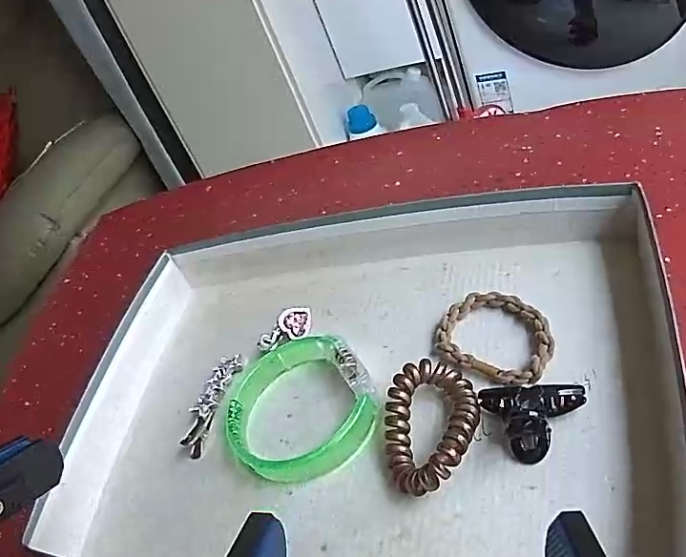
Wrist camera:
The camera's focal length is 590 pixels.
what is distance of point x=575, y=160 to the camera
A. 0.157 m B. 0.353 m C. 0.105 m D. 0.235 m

B. 0.353 m

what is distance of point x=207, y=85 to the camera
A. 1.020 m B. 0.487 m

A. 1.020 m

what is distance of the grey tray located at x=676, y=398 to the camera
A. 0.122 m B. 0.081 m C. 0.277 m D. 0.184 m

D. 0.184 m

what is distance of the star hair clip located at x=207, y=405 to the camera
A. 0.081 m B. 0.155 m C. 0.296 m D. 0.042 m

C. 0.296 m

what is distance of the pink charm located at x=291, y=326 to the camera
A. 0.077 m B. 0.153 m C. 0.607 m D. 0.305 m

D. 0.305 m

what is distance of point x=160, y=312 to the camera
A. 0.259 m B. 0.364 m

B. 0.364 m

